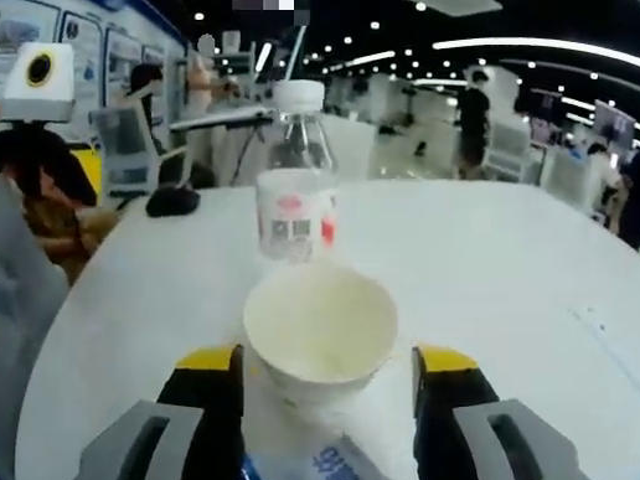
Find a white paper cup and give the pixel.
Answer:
(320, 328)

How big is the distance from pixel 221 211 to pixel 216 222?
0.135 ft

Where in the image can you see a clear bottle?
(293,195)

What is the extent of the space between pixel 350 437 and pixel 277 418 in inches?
1.90

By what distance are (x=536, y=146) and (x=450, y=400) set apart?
3.469 metres

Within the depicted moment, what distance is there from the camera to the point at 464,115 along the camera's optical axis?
8.877 ft

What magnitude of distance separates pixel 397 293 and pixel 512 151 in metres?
2.647

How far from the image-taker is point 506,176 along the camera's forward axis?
2.098 metres

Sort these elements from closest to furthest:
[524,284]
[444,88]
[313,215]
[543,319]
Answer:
[313,215] → [543,319] → [524,284] → [444,88]

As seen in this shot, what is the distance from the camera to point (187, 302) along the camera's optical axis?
0.221 m

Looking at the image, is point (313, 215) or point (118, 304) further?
point (118, 304)

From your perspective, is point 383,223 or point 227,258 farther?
point 383,223

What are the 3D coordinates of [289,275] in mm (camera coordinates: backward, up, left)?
(-139, -19, 16)

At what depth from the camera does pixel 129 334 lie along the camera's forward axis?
6.89 inches

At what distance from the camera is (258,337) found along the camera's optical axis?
0.338 feet

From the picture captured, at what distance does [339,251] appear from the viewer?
31.0 cm

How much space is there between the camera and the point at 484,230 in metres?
0.381

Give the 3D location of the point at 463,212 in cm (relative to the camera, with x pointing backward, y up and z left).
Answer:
(-44.0, 5.0, -26.8)

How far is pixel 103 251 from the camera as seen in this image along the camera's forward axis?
0.278m

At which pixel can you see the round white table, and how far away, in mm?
(519, 302), 226 mm
